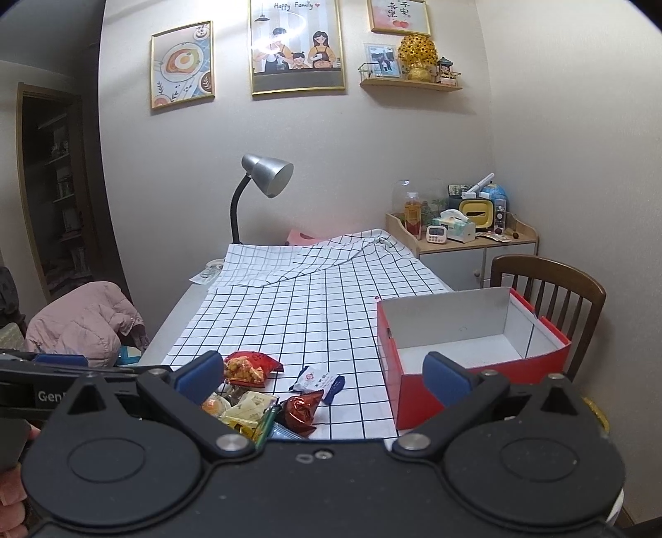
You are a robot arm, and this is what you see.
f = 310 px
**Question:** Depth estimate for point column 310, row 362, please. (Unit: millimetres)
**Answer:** 567

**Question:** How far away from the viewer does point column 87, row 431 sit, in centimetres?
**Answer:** 5

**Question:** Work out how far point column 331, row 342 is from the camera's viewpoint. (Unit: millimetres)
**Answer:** 624

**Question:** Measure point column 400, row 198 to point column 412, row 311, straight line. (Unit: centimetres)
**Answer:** 74

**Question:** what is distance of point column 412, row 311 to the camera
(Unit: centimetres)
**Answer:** 55

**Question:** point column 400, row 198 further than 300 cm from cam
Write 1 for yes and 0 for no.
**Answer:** 0

